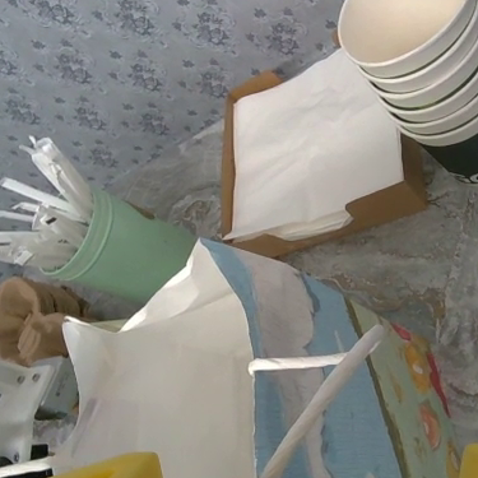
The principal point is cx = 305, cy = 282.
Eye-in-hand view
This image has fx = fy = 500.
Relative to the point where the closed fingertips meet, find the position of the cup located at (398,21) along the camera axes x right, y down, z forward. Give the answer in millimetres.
63, -215, 247
